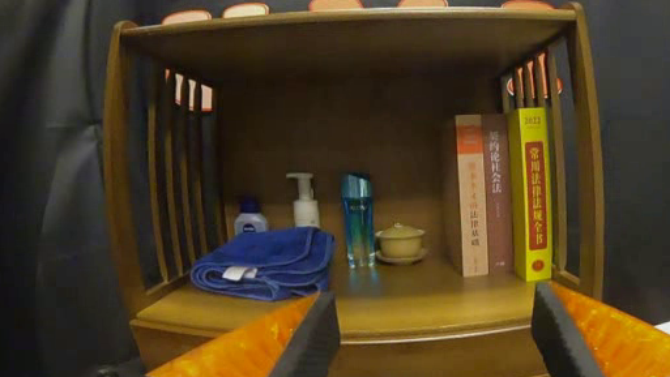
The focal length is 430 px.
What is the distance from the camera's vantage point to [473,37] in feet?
1.801

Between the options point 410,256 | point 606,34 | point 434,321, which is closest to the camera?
point 434,321

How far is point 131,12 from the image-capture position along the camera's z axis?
1242 mm

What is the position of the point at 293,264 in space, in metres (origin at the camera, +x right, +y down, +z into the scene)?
(-0.067, 0.133, 0.645)

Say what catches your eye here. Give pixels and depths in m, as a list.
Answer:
- countertop (412,305): 0.569 m

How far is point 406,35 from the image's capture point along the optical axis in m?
0.546

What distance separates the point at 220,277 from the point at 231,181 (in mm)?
326

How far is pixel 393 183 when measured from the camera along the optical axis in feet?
2.842

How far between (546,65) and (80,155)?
1.336m

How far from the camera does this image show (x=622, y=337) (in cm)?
9.3

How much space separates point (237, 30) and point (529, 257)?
21.85 inches

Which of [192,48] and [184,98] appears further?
[184,98]

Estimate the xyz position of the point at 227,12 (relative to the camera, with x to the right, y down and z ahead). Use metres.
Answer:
(-0.362, -0.609, 1.211)

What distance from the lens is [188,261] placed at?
732mm

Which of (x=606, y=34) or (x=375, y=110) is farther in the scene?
(x=606, y=34)

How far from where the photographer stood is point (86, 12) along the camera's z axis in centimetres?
123.8

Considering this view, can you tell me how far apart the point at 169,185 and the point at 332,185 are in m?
0.340

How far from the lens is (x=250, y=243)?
2.312ft
